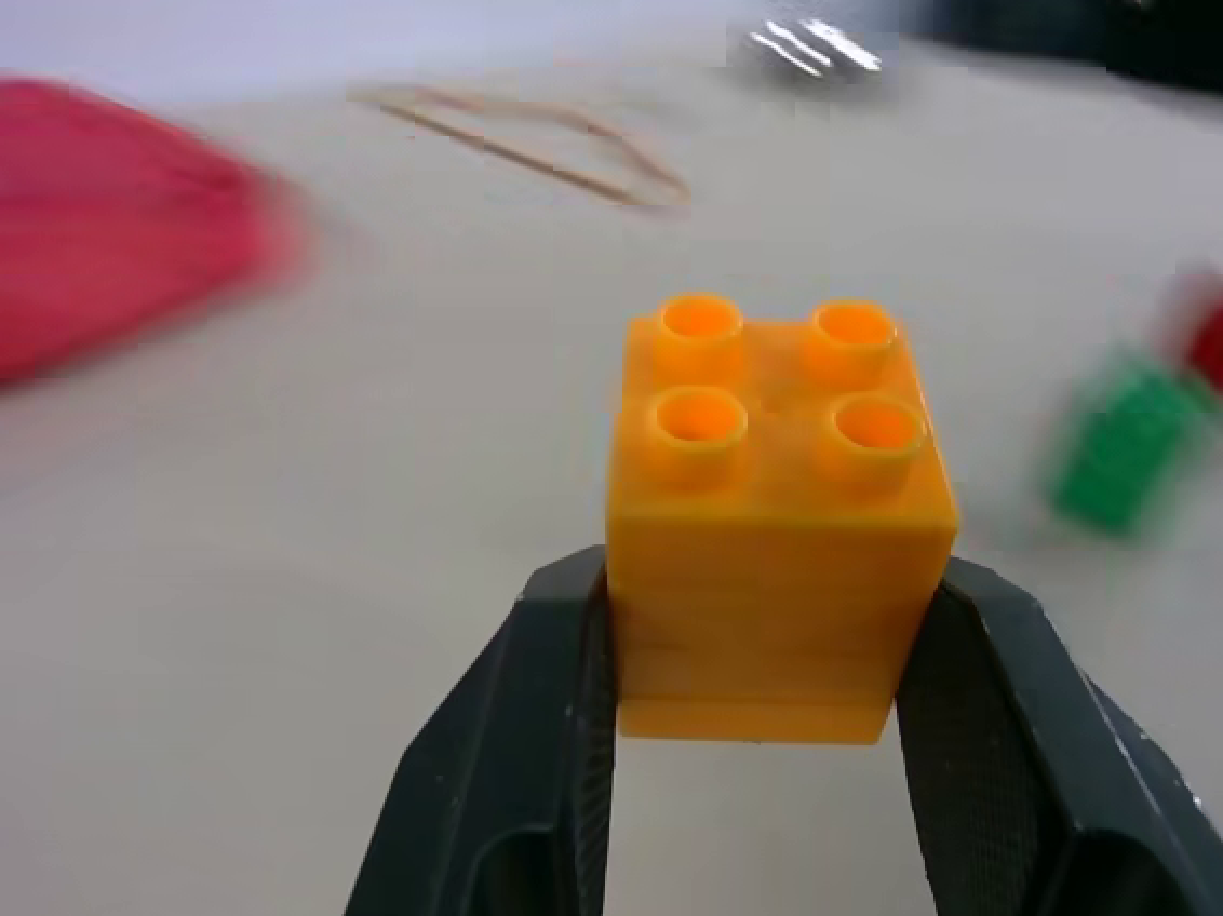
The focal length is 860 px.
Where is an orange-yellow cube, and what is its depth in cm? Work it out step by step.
Position in the image: (781, 510)
Endpoints: (607, 515), (955, 524)
Apparent size = √((955 − 607)² + (524 − 515)²) = 348 px
True size ≈ 3.2 cm
Depth = focal length × true size / apparent size = 860 × 3.2 / 348 = 7.9 cm
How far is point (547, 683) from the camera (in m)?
0.069
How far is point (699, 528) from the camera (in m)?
0.078
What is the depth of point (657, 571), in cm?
8.2
